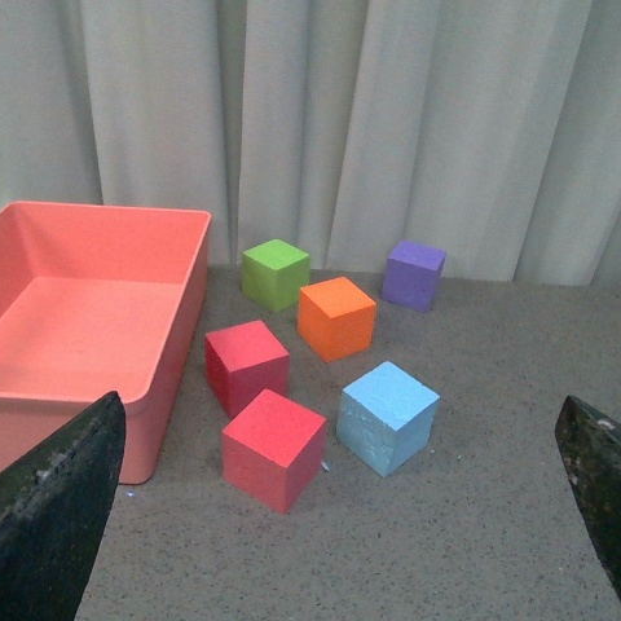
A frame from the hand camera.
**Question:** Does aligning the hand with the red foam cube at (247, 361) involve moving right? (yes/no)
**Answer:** no

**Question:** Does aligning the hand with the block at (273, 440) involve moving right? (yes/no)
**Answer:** no

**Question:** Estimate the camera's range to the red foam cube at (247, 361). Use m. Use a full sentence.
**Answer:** Looking through the camera, the red foam cube at (247, 361) is about 0.456 meters away.

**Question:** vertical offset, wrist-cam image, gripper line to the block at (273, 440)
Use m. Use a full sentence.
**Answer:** For the arm to point straight at the block at (273, 440), its up/down shift in the gripper's own frame is 0.204 meters down.

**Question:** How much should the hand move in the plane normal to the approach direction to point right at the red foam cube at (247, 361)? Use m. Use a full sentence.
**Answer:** In the gripper frame, pointing the fingers straight at the red foam cube at (247, 361) calls for a shift of 0.046 meters left and 0.194 meters down.

